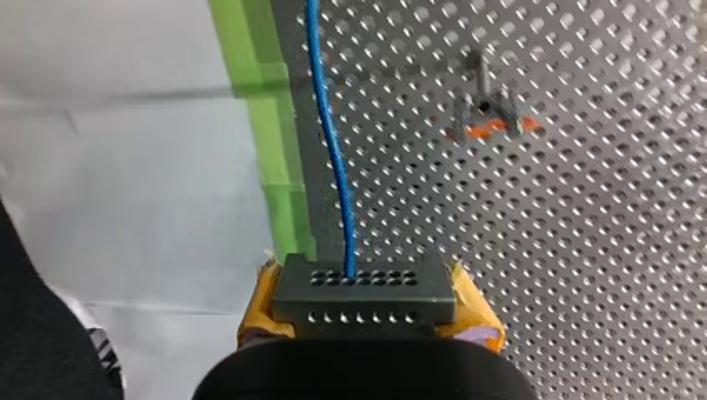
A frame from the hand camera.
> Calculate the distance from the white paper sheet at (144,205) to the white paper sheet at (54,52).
159 millimetres
